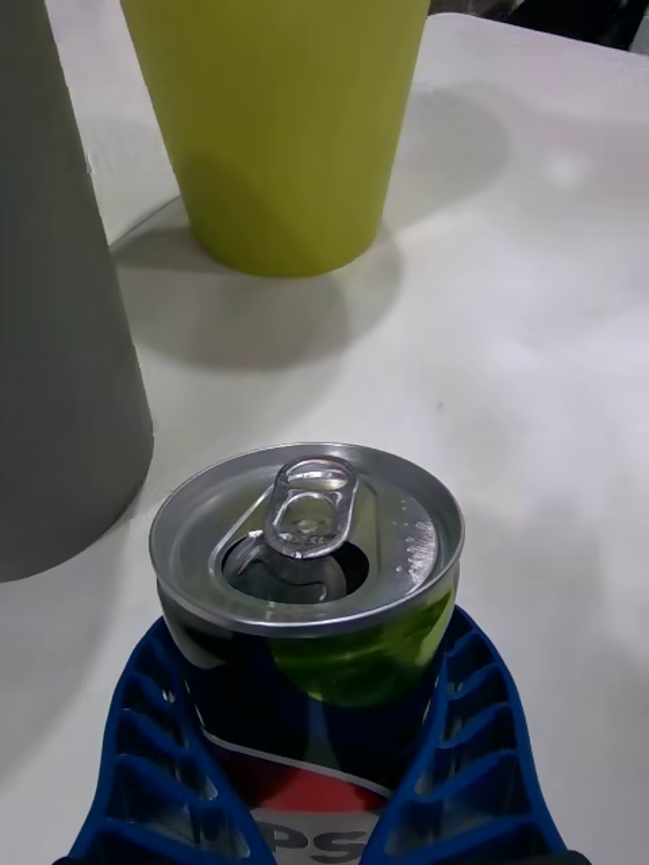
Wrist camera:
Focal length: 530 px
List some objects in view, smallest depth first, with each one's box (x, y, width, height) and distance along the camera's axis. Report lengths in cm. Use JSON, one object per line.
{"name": "gray cup", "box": [0, 0, 153, 581], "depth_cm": 22.2}
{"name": "yellow-green cup", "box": [123, 0, 307, 276], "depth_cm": 29.5}

